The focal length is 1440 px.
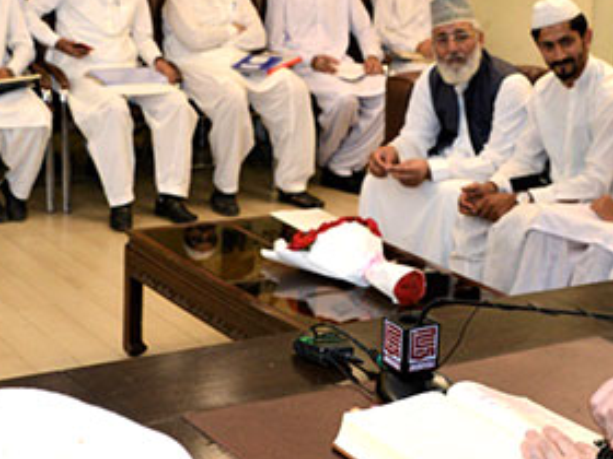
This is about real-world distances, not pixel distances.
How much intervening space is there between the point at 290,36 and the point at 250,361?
16.8 feet

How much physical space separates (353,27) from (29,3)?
1.68m

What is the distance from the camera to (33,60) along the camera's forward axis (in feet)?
22.4

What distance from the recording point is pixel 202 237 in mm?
4268

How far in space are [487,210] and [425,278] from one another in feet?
4.39

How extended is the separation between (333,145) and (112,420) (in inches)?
228

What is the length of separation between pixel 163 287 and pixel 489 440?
2.18 metres

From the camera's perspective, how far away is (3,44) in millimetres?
6690

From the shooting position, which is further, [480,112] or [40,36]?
[40,36]

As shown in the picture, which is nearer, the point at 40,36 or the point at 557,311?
the point at 557,311

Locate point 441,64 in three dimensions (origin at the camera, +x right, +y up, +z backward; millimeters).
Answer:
(494, 608, -5309)

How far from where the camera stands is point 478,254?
495 centimetres

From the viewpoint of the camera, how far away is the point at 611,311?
2.87 meters

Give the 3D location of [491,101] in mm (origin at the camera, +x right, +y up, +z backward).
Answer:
(678, 471, -5306)

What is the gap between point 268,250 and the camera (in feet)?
13.3

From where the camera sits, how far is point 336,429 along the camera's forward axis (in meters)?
2.18

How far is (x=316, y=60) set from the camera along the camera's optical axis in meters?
7.10

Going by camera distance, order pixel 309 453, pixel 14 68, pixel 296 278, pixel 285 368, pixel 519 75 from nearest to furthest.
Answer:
pixel 309 453
pixel 285 368
pixel 296 278
pixel 519 75
pixel 14 68

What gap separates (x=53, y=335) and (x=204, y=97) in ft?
7.47

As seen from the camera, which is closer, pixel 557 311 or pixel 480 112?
pixel 557 311

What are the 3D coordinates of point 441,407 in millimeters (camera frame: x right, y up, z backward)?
(197, -261, -2119)

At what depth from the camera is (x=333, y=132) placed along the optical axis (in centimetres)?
693

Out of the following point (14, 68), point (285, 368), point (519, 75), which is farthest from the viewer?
point (14, 68)
